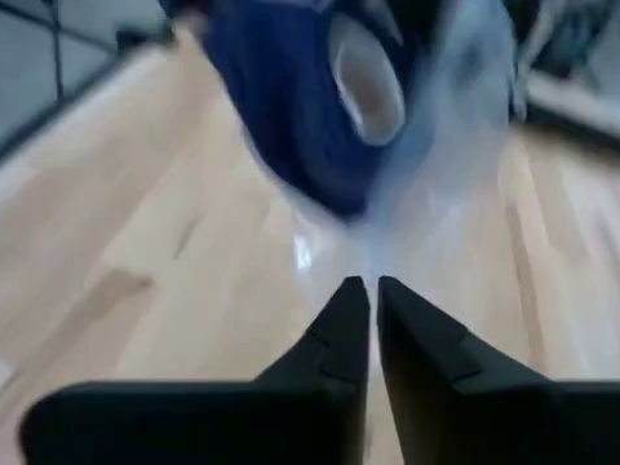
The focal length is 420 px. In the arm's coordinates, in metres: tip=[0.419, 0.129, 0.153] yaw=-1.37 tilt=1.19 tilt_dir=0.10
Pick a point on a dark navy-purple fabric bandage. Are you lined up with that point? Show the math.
Dark navy-purple fabric bandage: at (293, 96)
Where the gripper would land if it went straight down: below the image
Error right in the image ~ -0.031 m
Error up in the image ~ 0.022 m
Image right, in the arm's axes = (cos(yaw), sin(yaw)) = (cos(-1.37), sin(-1.37)) = (0.199, -0.980)
Image up, in the arm's axes = (-sin(yaw), cos(yaw)) = (0.980, 0.199)
Move = error right * image right + error up * image up = -0.031 * (0.199, -0.980) + 0.022 * (0.980, 0.199) = (0.015, 0.035) m
Target = tip + move = (0.419, 0.129) + (0.015, 0.035) = (0.434, 0.164) m
Distance to move = sqrt(0.015**2 + 0.035**2) = 0.038 m
Lined up (within 0.02 m)? 0.038 >= 0.02, so no
